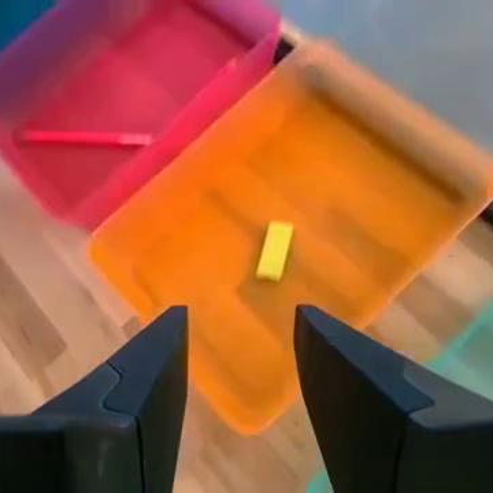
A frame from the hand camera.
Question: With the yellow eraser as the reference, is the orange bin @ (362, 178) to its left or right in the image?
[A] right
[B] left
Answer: [A]

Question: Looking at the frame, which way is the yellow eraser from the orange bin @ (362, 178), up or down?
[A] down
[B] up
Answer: [A]

